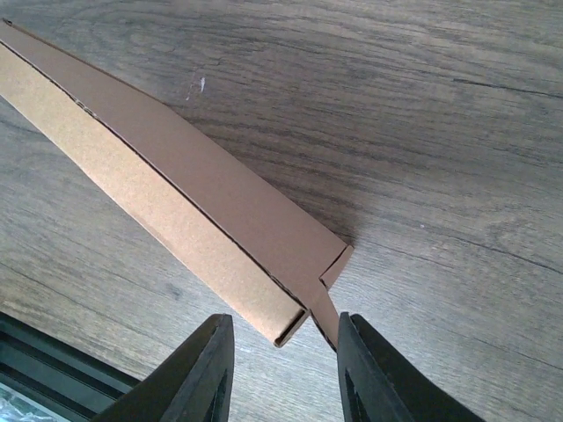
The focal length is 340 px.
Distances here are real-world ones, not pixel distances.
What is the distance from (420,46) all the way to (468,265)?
155 mm

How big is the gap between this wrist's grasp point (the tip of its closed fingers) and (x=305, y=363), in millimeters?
184

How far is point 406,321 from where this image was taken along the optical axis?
0.24m

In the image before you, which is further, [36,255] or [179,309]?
[36,255]

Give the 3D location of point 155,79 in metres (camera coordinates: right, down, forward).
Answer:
(-0.107, -0.113, 0.293)

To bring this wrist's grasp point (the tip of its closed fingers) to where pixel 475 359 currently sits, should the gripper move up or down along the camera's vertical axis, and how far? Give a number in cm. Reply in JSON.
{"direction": "down", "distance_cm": 6.5}

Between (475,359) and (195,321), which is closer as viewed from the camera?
(475,359)

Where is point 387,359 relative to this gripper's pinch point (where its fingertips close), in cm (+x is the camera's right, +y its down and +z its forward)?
(1.9, -0.6, -3.0)

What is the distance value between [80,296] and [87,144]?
22.3cm

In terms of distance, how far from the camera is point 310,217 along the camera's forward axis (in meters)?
0.25

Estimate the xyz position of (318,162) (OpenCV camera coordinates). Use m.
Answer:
(0.029, -0.036, 0.256)

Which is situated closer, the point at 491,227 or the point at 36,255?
the point at 491,227

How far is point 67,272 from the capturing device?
12.59 inches

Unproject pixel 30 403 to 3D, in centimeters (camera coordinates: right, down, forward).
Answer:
(-24.0, 18.5, 32.8)

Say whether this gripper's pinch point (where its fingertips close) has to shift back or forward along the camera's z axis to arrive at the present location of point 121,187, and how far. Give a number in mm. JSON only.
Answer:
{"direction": "forward", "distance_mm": 48}

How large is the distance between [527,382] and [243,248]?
22.1cm

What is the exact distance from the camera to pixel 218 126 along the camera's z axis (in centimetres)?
27.8

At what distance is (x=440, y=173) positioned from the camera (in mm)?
234

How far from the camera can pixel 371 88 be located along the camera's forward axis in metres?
0.25

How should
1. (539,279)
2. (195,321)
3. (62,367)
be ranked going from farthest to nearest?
(62,367) > (195,321) > (539,279)

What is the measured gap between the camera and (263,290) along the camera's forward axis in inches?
4.77

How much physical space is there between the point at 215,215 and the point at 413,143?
0.543 ft

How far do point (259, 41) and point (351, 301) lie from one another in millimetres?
211

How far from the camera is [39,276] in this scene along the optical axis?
1.079 feet

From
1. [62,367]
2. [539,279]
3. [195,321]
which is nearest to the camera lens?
[539,279]

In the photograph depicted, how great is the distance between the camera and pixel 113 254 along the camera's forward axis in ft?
1.00

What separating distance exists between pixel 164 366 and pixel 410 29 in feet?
0.85
